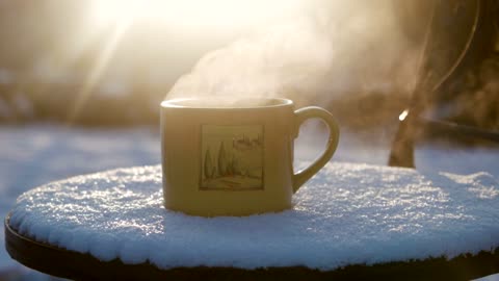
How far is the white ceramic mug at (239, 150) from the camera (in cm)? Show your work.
Edge pixels: (160, 143), (338, 143)
Actual span ≈ 13.3 cm
Apparent span = 338 - 160 = 178 px
Focal length ≈ 1200 px
Distance = focal length * actual span / apparent span = 1200 * 13.3 / 178 = 89.7 cm
